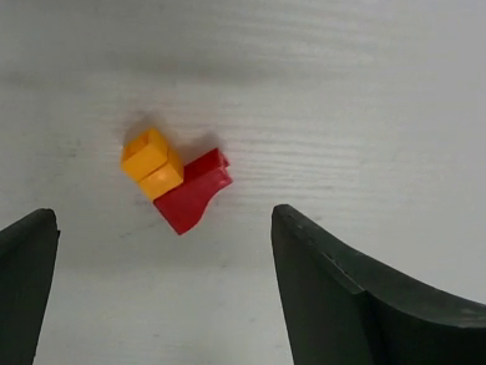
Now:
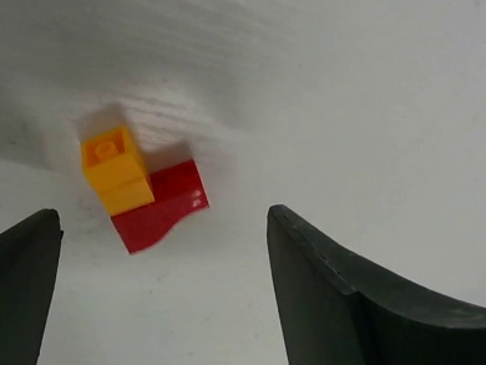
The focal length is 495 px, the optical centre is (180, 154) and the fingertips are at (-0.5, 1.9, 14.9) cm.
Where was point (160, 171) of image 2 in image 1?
[193, 161]
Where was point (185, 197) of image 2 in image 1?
[208, 176]
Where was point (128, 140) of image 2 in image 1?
[155, 135]
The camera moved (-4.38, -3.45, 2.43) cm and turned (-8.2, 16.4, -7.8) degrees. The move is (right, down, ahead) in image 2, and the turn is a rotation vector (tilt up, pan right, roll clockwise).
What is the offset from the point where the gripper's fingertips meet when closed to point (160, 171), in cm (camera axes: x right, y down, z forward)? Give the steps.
Match in image 1: (193, 161)
Lens distortion: small
Corrected for the turn = (193, 161) rotated by (8.2, -16.4, 7.8) degrees = (52, 80)
Disparity in x = 52 - 160 = -108 px
Pixels from centre = 52 - 180 = -128 px
Depth = (focal length · move right - pixels from centre · move ahead) / disparity = (495 · (-4.38) - (-128) · 2.43) / (-108) = (-2168.1 - (-311.04)) / (-108) = -1857.06 / (-108) = 17.2 cm
Right of the camera = (x - centre x) · depth / focal length = (160 - 180) · 17.2 / 495 = -0.7 cm
Down from the camera = (y - centre y) · depth / focal length = (171 - 154) · 17.2 / 495 = 0.6 cm
Offset = (right, down, depth) - fingertips = (-0.7, 0.6, 17.2) - (-0.5, 1.9, 14.9) = (-0.2, -1.3, 2.3) cm
Between the fingers? no
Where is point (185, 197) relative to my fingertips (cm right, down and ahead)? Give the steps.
Match in image 1: (208, 176)
Lens distortion: small
Corrected for the turn = (208, 176) rotated by (8.2, -16.4, 7.8) degrees = (66, 98)
Disparity in x = 66 - 185 = -119 px
Pixels from centre = 66 - 180 = -114 px
Depth = (focal length · move right - pixels from centre · move ahead) / disparity = (495 · (-4.38) - (-114) · 2.43) / (-119) = (-2168.1 - (-277.02)) / (-119) = -1891.08 / (-119) = 15.9 cm
Right of the camera = (x - centre x) · depth / focal length = (185 - 180) · 15.9 / 495 = 0.2 cm
Down from the camera = (y - centre y) · depth / focal length = (197 - 154) · 15.9 / 495 = 1.4 cm
Offset = (right, down, depth) - fingertips = (0.2, 1.4, 15.9) - (-0.5, 1.9, 14.9) = (0.7, -0.5, 1.0) cm
Between the fingers? maybe
